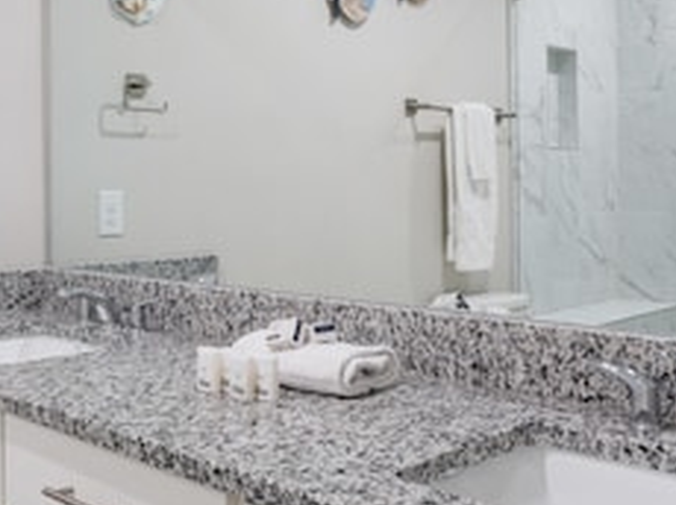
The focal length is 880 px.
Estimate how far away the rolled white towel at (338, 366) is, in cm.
129.2
